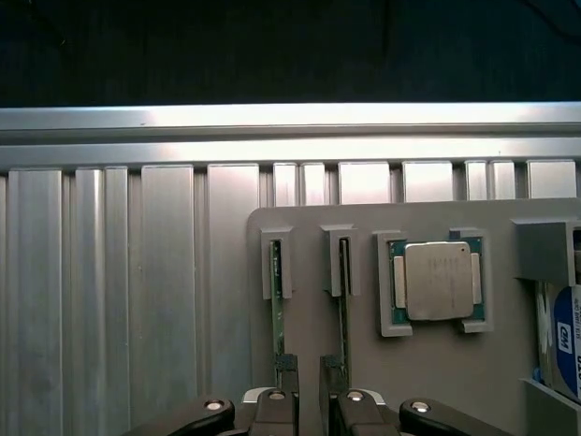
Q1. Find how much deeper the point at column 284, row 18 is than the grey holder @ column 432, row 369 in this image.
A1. 35.0 inches

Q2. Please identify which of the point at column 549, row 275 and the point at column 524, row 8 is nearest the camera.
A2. the point at column 549, row 275

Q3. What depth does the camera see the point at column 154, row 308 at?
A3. 8.7 inches

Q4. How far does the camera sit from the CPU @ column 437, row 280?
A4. 8.0 inches

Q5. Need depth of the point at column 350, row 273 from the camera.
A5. 7.6 inches

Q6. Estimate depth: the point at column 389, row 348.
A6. 8.4 inches

